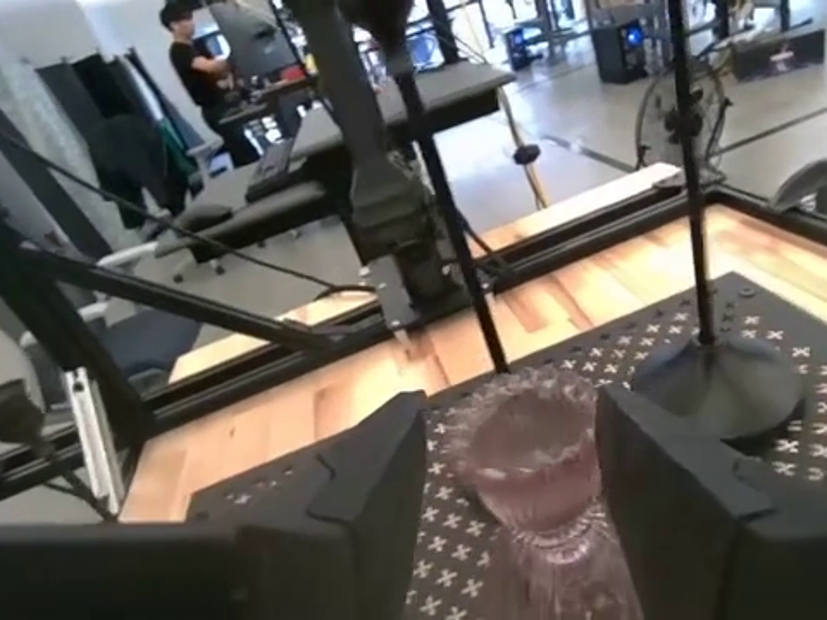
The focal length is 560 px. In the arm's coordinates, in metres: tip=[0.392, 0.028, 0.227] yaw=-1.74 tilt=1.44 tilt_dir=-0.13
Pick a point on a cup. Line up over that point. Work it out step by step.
Cup: at (524, 464)
Where the gripper would land: (556, 521)
Gap right in the picture: about -0.005 m
Gap up in the picture: about 0.010 m
Picture right, in the arm's axes = (cos(yaw), sin(yaw)) = (cos(-1.74), sin(-1.74)) = (-0.168, -0.986)
Picture up, in the arm's axes = (-sin(yaw), cos(yaw)) = (0.986, -0.168)
Move = gap right * picture right + gap up * picture up = -0.005 * (-0.168, -0.986) + 0.010 * (0.986, -0.168) = (0.011, 0.003) m
New position = tip + move = (0.392, 0.028) + (0.011, 0.003) = (0.403, 0.031) m
Length of the move = sqrt(0.011^2 + 0.003^2) = 0.011 m
Lined up before the move (within 0.02 m)? 0.011 < 0.02, so yes
